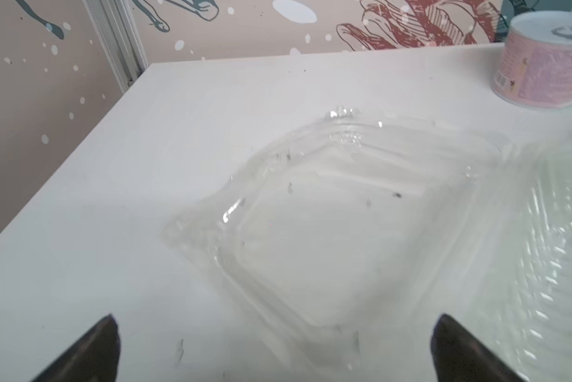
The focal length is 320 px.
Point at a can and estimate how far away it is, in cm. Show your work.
Position in the image: (554, 47)
Edges: (538, 107), (566, 12)
Size in the image = √((566 − 538)² + (107 − 12)²) = 99 px
Real size ≈ 9.2 cm
Depth = focal length × real size / size in the image = 320 × 9.2 / 99 = 29.7 cm
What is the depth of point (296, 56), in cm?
45.6
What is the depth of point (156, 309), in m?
0.199
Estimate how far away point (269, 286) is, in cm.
20.1
